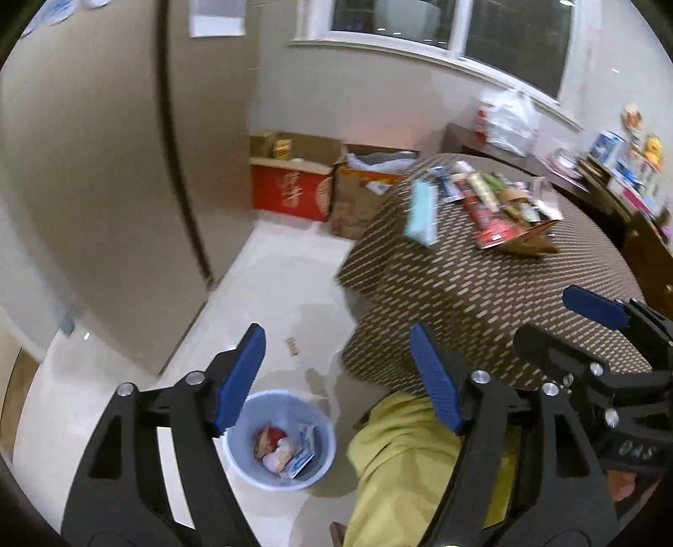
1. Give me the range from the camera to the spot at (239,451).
Its depth is about 0.46 m.
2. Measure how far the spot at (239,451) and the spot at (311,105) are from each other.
About 1.46 m.
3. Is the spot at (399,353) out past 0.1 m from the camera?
yes
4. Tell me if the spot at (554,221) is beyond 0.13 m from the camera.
yes
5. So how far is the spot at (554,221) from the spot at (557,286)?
About 0.08 m, straight-line.
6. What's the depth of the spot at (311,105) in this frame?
Estimated at 1.18 m.
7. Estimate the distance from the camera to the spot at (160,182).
Looks like 0.56 m.
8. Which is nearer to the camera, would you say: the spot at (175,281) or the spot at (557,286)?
The nearer one is the spot at (557,286).
